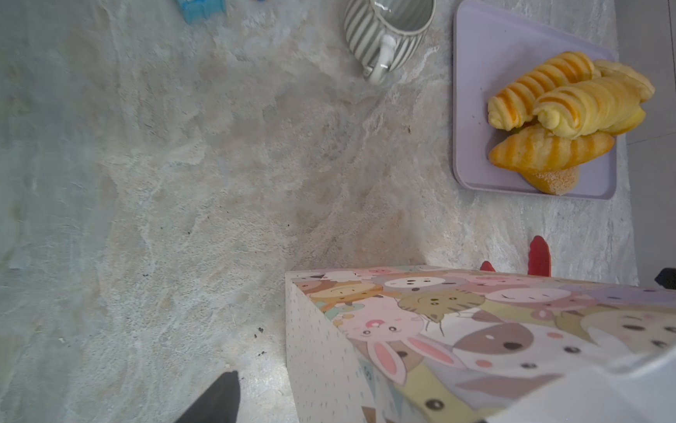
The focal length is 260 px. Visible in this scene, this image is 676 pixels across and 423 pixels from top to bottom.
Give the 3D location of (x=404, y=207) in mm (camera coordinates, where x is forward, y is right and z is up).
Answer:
(376, 94, 4)

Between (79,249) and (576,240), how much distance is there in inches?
29.52

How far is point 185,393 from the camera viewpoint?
26.6 cm

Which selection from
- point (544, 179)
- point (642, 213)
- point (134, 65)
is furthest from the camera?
point (642, 213)

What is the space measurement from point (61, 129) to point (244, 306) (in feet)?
0.79

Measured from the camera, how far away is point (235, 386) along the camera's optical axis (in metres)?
0.09

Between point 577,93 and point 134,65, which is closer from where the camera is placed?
point 134,65

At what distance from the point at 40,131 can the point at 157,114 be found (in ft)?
0.32

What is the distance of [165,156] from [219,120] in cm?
6.8

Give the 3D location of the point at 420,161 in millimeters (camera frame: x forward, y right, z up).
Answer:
(390, 120, 66)

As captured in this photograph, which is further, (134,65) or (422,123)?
(422,123)

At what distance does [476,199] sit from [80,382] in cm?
53.4

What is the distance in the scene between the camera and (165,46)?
0.947ft

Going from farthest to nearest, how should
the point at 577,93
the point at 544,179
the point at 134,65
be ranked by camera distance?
the point at 544,179 > the point at 577,93 > the point at 134,65

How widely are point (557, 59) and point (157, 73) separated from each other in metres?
0.55

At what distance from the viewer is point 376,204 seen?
360 mm

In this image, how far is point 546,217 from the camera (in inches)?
18.81

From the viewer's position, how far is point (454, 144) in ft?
1.34

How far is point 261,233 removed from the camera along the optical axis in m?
0.31

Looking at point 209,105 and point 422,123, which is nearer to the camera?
point 209,105

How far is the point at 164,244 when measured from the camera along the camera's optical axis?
27.2 centimetres

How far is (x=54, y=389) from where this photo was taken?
231 mm

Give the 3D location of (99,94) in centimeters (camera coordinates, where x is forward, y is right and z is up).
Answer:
(26.5, -23.8, 10.9)
